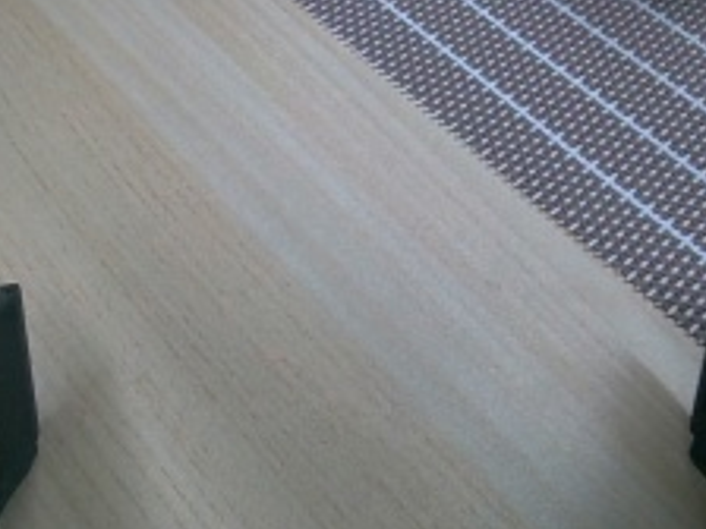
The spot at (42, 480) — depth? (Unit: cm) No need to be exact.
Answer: 9 cm.
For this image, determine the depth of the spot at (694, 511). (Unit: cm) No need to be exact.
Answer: I'd estimate 10 cm.
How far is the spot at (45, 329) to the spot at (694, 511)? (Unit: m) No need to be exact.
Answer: They're about 0.09 m apart.
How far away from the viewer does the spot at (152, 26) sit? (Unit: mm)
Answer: About 127 mm from the camera.
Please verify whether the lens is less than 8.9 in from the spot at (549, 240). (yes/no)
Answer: Yes.
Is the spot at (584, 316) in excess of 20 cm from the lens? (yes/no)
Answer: No.
